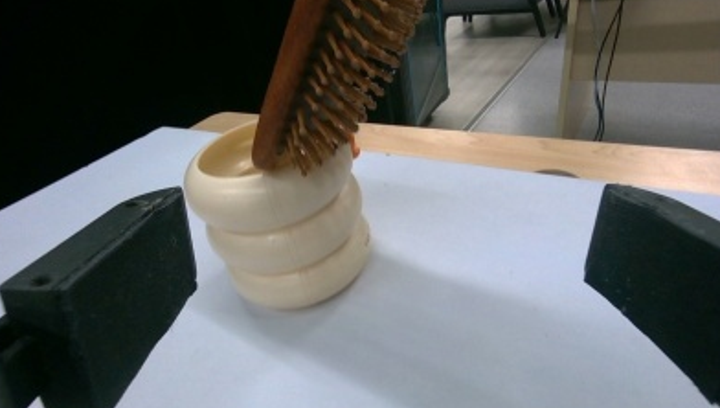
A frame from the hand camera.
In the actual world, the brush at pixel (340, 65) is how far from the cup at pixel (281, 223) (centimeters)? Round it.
Somewhere around 9cm.

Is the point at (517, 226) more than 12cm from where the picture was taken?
Yes.

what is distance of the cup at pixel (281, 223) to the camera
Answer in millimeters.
The cup at pixel (281, 223) sits about 218mm away.

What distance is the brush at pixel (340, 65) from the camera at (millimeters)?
That's 167mm.

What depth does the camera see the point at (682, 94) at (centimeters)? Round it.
Close to 167cm.

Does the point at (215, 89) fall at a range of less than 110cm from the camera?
No.

